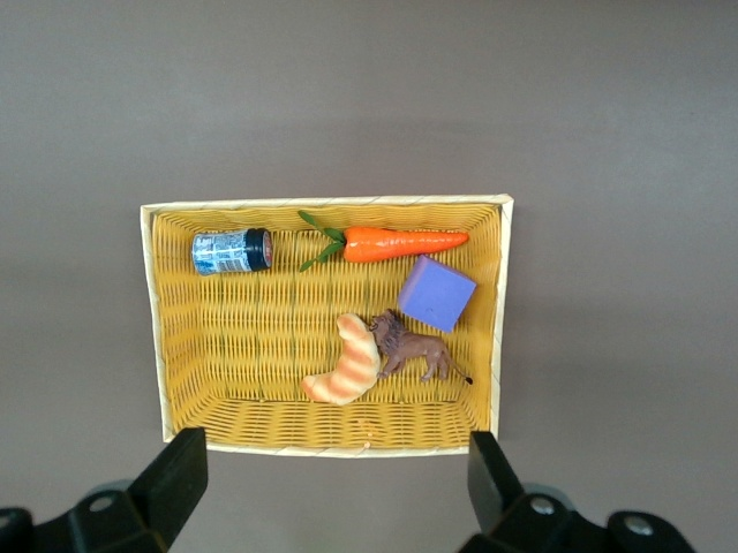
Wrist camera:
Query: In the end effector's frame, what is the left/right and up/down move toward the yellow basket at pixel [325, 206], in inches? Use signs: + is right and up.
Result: [-1.4, 3.9]
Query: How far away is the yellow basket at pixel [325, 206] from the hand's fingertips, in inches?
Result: 13.1
